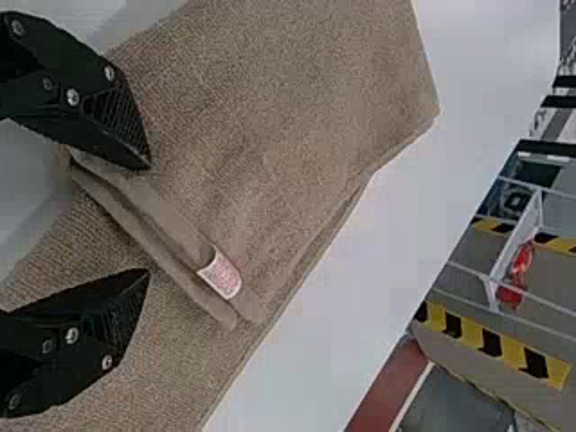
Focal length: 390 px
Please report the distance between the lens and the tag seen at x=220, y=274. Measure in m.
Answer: 0.21
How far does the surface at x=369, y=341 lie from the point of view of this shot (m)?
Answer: 0.40
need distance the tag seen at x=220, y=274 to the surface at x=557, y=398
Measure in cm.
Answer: 214
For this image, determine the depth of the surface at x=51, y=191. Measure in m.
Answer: 0.17
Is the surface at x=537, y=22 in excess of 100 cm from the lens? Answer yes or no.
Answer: No.
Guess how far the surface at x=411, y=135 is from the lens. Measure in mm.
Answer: 313
